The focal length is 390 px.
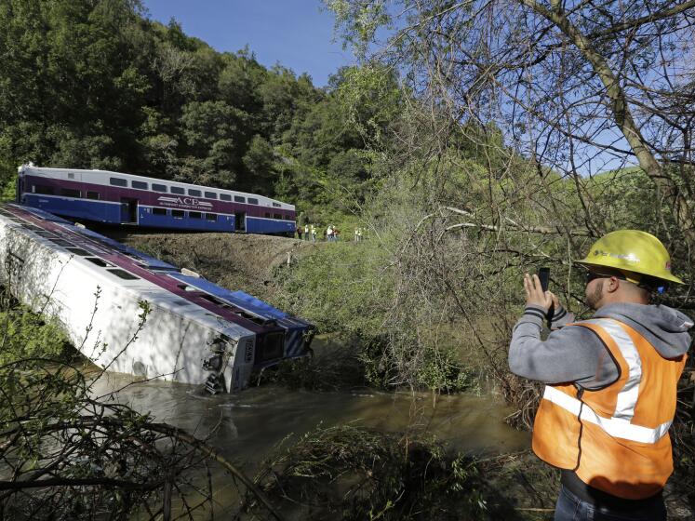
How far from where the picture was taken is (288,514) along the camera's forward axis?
140 inches

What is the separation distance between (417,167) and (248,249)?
1767 cm

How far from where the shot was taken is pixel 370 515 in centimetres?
283

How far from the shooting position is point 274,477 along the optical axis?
377 centimetres

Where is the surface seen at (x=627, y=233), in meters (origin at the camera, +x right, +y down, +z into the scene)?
(1.26, -0.12, 1.83)

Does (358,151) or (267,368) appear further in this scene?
(267,368)

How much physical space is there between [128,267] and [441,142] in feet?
24.6

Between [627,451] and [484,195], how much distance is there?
6.74 feet

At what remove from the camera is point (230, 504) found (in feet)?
12.7

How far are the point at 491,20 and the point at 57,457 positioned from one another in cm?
453

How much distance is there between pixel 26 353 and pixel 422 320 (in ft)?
15.8

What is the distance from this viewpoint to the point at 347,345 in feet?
30.1

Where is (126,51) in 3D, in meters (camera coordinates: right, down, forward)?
(-17.92, -16.88, 31.00)

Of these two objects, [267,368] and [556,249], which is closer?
[556,249]

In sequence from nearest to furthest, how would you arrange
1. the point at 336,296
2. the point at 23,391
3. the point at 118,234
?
the point at 23,391
the point at 336,296
the point at 118,234

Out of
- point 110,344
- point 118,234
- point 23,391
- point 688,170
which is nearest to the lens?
point 23,391

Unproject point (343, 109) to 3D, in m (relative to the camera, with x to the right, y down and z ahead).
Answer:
(-0.05, -1.73, 4.50)

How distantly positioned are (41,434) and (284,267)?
53.5ft

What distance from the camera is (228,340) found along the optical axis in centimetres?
622

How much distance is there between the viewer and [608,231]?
3.68 metres

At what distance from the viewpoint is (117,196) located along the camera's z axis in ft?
57.2

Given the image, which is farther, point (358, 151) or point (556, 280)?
point (358, 151)

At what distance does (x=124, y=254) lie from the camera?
9697 mm
